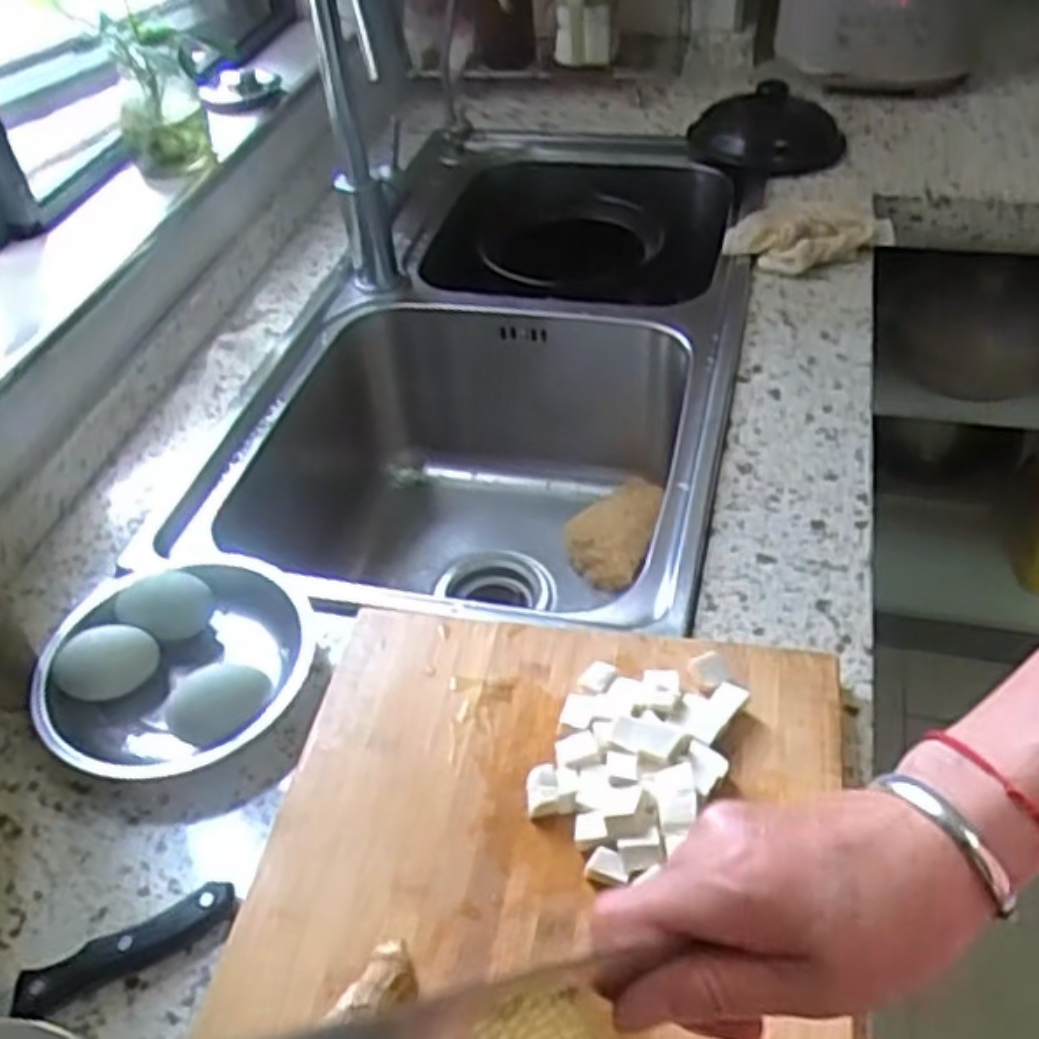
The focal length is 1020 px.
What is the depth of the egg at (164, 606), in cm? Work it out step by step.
Edges: (114, 606), (214, 606)
True size ≈ 6.4 cm
Size in the image = 214 - 114 = 100 px
Distance = focal length * true size / size in the image = 1020 * 6.4 / 100 = 65.3 cm
